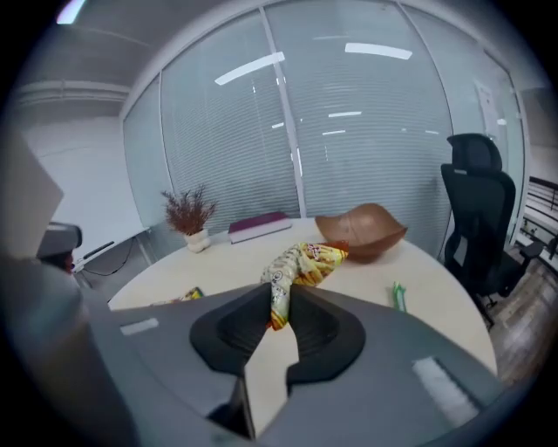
Operator: How far does the camera sit from the spot at (222, 233)?
Robot: approximately 0.676m
Operator: Okay, how far behind the spot at (310, 216) does the spot at (179, 173) sit?
Robot: approximately 0.125m
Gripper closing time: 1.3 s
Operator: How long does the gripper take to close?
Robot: The gripper takes 1.3 s to close.
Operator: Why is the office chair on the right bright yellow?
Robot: The office chair on the right is actually black, not yellow.
Operator: The brown wooden bowl near (362, 230) is how far from the packet near (302, 265)?
Robot: approximately 0.352m
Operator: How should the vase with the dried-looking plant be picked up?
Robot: Grip the vase gently around its body and keep it upright so the delicate stems aren't crushed.
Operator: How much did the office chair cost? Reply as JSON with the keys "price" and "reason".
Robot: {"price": null, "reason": "The photo doesn't show what the chair cost."}
